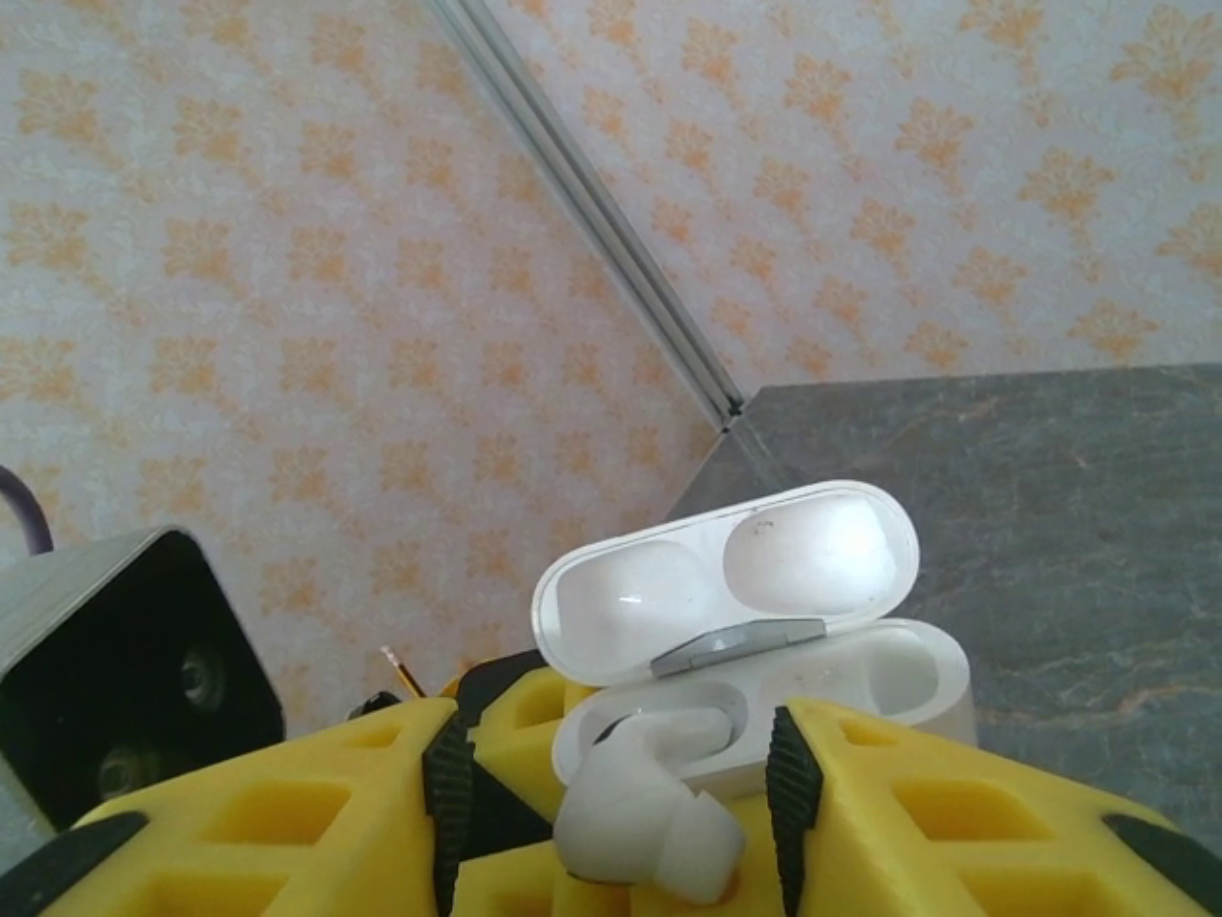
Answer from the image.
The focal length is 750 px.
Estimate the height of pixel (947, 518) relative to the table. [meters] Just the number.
0.000
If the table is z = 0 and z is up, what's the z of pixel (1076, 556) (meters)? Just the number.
0.000
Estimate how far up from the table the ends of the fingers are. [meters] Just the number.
0.355
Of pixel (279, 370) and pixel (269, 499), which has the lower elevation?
pixel (269, 499)
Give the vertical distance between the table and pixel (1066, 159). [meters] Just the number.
0.177
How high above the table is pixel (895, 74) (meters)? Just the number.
0.272
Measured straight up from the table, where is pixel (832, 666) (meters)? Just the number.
0.334
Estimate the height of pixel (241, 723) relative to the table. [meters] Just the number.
0.376
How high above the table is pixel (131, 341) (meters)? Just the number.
0.438
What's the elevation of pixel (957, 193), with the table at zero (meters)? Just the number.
0.172
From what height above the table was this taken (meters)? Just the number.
0.421
